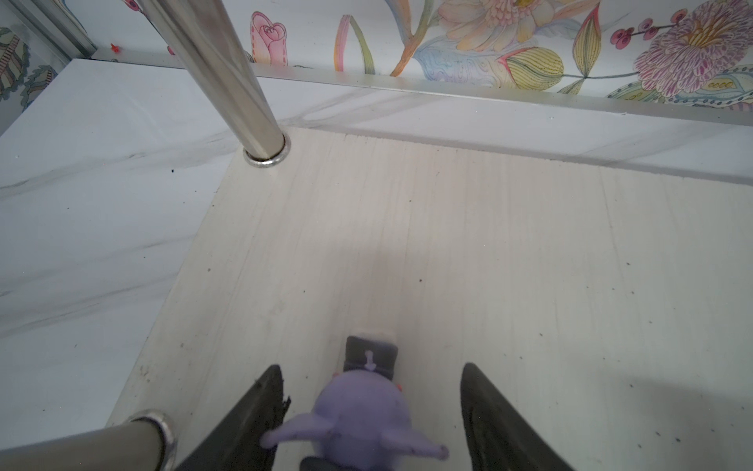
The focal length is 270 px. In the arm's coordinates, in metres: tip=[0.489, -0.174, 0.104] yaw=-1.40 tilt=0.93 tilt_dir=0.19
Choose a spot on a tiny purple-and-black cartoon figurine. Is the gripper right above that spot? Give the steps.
Tiny purple-and-black cartoon figurine: pixel (357, 426)
Going straight down, the gripper lands at: (370, 381)
Error right in the picture ≈ -0.004 m
Error up in the picture ≈ -0.011 m
Picture right, in the arm's axes = (cos(yaw), sin(yaw)) = (cos(-1.40), sin(-1.40)) = (0.170, -0.985)
Picture up, in the arm's axes = (-sin(yaw), cos(yaw)) = (0.985, 0.170)
Move = error right × picture right + error up × picture up = -0.004 × (0.170, -0.985) + (-0.011) × (0.985, 0.170) = (-0.012, 0.002) m
Target = tip + move = (0.489, -0.174) + (-0.012, 0.002) = (0.477, -0.172) m
Length of the move = √((-0.012)² + 0.002²) = 0.012 m
Lined up (within 0.02 m)? 0.012 < 0.02, so yes
